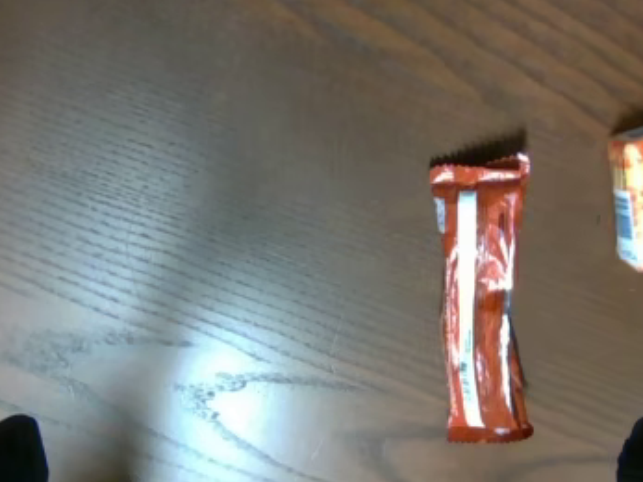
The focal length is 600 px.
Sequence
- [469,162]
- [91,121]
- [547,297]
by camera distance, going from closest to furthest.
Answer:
1. [91,121]
2. [469,162]
3. [547,297]

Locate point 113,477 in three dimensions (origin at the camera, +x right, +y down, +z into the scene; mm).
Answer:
(-129, 147, 375)

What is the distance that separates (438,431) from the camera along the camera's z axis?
1.264ft

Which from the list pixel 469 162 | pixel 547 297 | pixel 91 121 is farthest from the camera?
pixel 547 297

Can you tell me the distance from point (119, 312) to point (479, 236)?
7.95 inches

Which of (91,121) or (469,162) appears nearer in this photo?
(91,121)

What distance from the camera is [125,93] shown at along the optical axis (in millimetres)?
297

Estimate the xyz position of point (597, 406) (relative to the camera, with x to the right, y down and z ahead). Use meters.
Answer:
(0.181, 0.109, 0.390)

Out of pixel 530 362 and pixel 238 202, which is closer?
pixel 238 202

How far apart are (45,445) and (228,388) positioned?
116 mm

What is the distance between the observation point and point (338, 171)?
32.0cm

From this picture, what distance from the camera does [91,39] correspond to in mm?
287

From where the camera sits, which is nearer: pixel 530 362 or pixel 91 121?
pixel 91 121

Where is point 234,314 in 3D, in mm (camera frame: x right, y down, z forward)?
(-49, 42, 343)

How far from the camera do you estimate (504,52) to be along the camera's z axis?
306 millimetres

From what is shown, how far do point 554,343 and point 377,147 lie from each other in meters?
0.17

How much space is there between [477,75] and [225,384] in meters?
0.23

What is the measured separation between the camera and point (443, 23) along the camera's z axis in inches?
11.72

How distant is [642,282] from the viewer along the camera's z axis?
36.0 cm

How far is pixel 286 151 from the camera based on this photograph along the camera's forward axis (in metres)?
0.31

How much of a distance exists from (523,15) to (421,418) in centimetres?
24.2

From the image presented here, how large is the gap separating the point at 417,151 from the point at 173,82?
130mm

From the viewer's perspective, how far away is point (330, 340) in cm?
35.5
